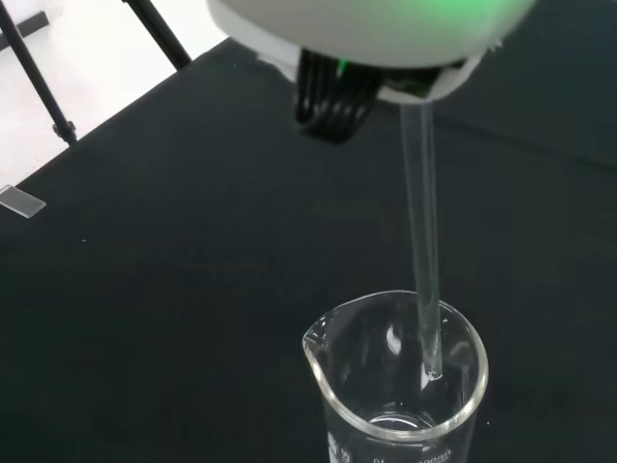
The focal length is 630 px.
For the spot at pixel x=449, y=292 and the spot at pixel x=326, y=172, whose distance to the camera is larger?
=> spot at pixel x=326, y=172
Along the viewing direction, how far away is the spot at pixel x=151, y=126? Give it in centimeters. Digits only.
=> 54.2
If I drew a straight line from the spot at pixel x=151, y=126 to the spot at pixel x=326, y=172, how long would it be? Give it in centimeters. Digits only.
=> 16.6
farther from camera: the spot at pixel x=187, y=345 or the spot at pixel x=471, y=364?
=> spot at pixel x=187, y=345
